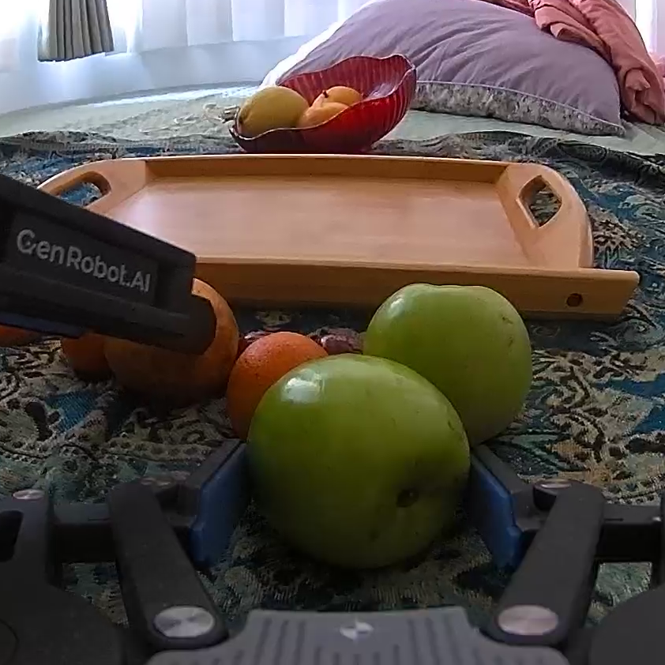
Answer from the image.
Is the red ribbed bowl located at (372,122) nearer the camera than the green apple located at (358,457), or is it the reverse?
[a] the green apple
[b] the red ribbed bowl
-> [a] the green apple
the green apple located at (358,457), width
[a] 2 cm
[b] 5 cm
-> [b] 5 cm
